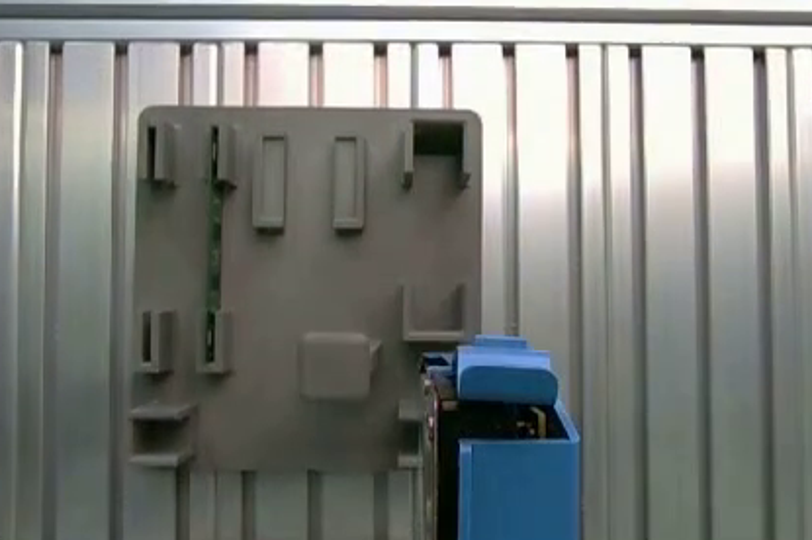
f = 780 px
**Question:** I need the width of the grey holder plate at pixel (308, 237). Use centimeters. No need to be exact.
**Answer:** 20 centimeters

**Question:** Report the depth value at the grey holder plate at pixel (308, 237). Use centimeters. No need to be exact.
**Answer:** 46 centimeters

